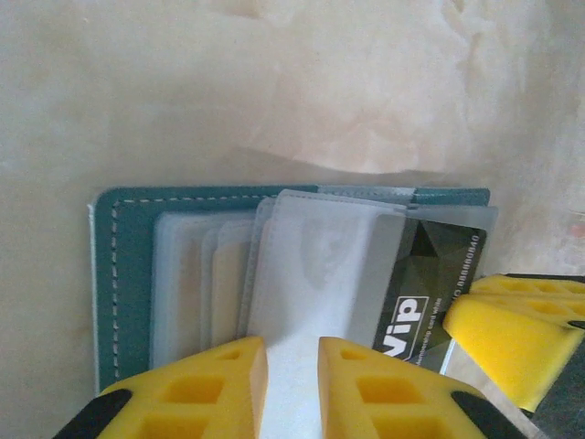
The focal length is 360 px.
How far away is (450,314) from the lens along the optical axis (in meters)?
0.14

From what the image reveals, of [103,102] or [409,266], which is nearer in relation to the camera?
[103,102]

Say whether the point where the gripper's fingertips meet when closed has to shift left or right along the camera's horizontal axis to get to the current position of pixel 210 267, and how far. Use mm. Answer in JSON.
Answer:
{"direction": "left", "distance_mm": 18}

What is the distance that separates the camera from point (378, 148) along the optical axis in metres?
0.12

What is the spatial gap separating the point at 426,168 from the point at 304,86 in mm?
68

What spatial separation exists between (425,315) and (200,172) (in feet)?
0.32

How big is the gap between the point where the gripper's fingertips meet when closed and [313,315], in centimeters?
1.4

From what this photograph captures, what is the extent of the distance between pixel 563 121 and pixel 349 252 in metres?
0.20

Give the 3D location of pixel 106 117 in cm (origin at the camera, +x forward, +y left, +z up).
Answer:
(6.9, 3.5, 2.0)

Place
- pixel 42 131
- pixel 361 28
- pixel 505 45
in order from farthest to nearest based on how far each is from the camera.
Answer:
pixel 505 45
pixel 361 28
pixel 42 131

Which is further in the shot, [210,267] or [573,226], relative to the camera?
[573,226]

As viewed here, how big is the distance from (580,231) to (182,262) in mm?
359

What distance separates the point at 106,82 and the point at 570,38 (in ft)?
0.76

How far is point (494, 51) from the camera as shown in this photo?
0.15 meters

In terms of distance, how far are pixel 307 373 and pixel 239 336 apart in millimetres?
33

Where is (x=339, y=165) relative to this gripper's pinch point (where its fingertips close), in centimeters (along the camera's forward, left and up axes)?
(1.7, -1.5, 5.2)

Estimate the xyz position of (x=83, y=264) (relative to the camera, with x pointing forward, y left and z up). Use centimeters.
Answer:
(7.4, 4.2, -0.9)

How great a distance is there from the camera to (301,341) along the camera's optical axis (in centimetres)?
10.4

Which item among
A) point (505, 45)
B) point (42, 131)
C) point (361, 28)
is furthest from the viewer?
point (505, 45)

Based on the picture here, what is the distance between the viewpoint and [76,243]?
0.236ft

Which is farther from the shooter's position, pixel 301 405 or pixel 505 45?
pixel 505 45

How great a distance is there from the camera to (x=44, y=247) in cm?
6.9

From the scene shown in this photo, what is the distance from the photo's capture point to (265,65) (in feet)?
0.28

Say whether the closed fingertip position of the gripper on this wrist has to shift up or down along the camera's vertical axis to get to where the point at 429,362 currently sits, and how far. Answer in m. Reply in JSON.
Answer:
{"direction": "down", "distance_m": 0.022}

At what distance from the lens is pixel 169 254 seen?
7.6cm

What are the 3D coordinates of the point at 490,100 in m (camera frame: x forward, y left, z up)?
(0.155, -0.089, 0.053)

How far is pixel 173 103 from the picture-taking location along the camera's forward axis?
0.08 meters
